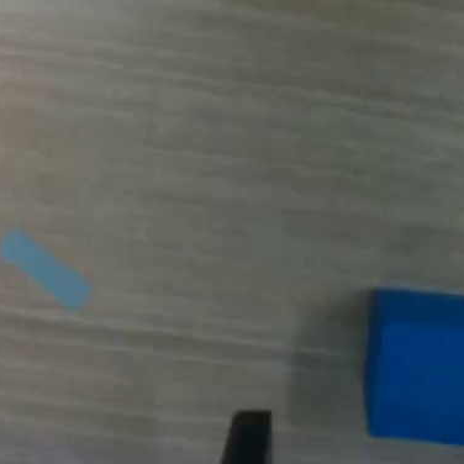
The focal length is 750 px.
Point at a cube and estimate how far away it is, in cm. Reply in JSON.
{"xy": [433, 341], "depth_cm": 15.8}
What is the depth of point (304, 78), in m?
0.177
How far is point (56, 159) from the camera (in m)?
0.177
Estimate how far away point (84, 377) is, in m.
0.184
